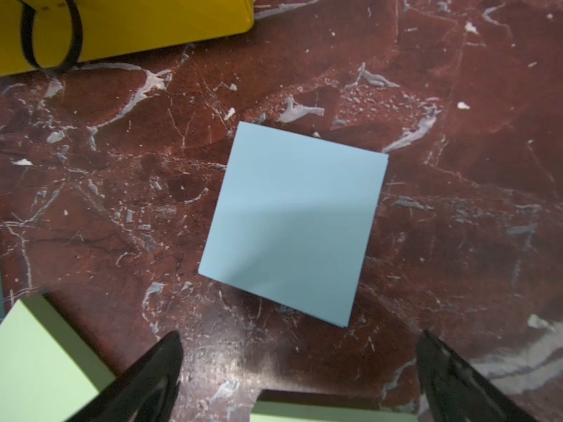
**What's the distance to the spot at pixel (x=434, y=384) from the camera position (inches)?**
Approx. 3.2 inches.

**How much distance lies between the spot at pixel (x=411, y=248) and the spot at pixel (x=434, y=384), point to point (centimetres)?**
Approx. 5.3 centimetres.

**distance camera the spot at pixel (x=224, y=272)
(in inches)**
Approx. 4.8 inches.

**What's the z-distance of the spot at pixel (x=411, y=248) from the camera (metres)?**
Approx. 0.114 metres.

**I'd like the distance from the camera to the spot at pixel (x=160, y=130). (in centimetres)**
Approx. 14.8 centimetres.

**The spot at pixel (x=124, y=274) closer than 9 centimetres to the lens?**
No.

